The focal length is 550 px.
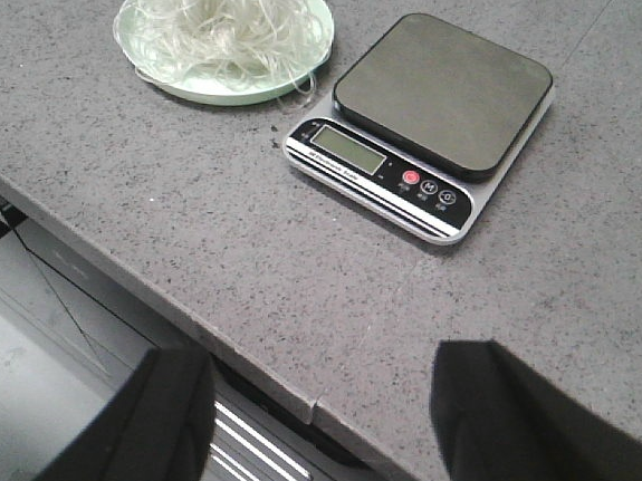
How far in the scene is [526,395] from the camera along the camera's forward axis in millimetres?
91

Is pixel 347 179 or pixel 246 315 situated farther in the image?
pixel 347 179

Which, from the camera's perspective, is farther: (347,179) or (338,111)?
(338,111)

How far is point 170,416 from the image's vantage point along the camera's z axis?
0.088 m

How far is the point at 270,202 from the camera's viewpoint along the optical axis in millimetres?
394

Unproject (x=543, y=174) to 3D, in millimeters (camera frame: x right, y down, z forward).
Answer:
(172, -51, 432)

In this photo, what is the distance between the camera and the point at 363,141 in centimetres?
40.5

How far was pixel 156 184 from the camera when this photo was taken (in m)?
0.394

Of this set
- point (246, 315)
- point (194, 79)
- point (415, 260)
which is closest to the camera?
point (246, 315)

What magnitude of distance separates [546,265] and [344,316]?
0.488ft

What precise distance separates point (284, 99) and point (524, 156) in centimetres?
19.8

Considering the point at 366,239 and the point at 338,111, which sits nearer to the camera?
the point at 366,239

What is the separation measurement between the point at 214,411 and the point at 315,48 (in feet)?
1.298

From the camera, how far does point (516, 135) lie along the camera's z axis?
403 mm

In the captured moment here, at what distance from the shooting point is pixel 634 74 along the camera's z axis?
514mm

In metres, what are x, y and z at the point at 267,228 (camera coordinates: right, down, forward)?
(-0.037, -0.009, 0.381)

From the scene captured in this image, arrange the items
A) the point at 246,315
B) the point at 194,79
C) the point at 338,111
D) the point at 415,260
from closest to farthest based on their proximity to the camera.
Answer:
1. the point at 246,315
2. the point at 415,260
3. the point at 338,111
4. the point at 194,79

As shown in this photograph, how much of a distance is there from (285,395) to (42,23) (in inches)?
15.40

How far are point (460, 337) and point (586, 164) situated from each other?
0.646ft

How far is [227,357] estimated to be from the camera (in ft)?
1.131

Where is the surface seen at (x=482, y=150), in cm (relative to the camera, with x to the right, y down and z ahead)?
(11.4, -6.4, 39.2)

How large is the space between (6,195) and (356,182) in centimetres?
25.9

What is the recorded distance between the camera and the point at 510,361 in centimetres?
10.1
